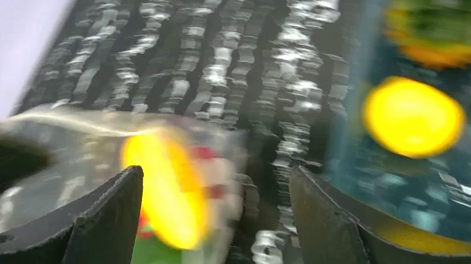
**Question:** Is a right pan the correct fix for the green fruit at <156, 262> being off-centre?
**Answer:** no

**Question:** In the camera image, does the green fruit at <156, 262> fail to be on the gripper's right?
**Answer:** yes

**Question:** Once the picture is rotated 180 degrees, which would have the larger top-origin y pixel value, the green fruit at <156, 262> or the yellow fruit at <414, 120>?
**Answer:** the yellow fruit

